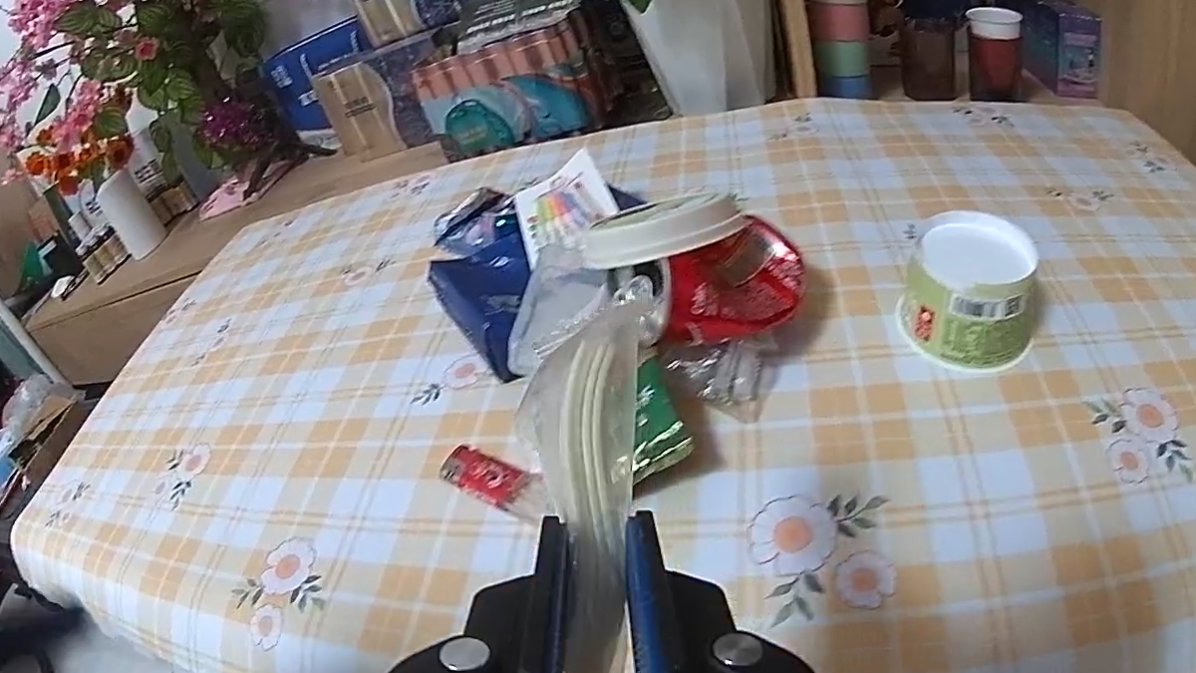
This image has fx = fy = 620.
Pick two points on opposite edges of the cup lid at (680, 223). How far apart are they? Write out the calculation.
True span ≈ 8.4 cm
Opposite edges: (581, 255), (739, 205)
Apparent span = √((739 - 581)² + (255 - 205)²) = 166 px
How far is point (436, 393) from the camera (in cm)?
38.0
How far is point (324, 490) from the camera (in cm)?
34.4
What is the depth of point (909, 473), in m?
0.254
